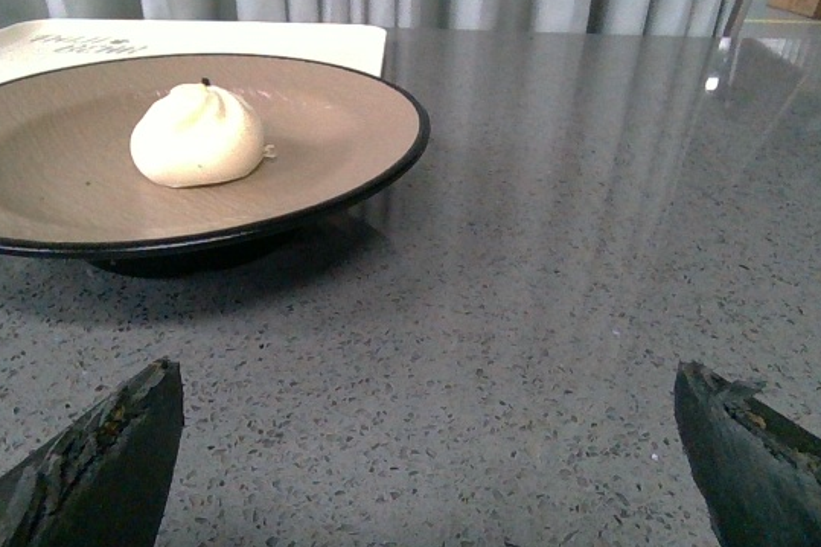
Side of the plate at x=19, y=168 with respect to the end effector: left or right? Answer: left
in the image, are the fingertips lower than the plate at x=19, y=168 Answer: yes
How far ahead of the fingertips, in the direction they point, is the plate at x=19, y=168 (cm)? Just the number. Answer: 17.3
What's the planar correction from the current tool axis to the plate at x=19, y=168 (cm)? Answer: left: 16.4 and down: 3.6
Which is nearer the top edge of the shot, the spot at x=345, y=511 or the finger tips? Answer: the finger tips
